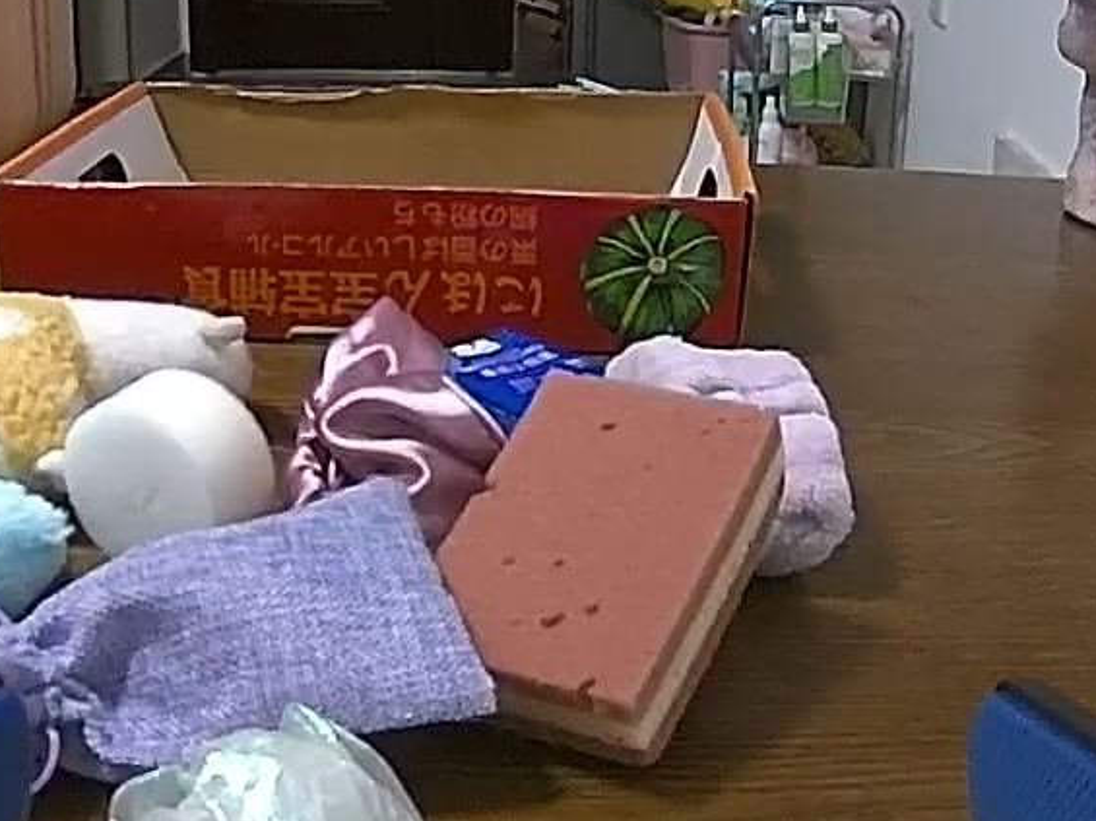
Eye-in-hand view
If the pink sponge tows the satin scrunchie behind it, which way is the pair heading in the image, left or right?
right
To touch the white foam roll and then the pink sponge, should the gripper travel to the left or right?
right
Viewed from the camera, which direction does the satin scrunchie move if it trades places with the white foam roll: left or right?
left
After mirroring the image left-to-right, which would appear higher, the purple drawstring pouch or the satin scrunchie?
the satin scrunchie
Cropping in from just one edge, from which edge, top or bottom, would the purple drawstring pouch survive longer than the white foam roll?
top
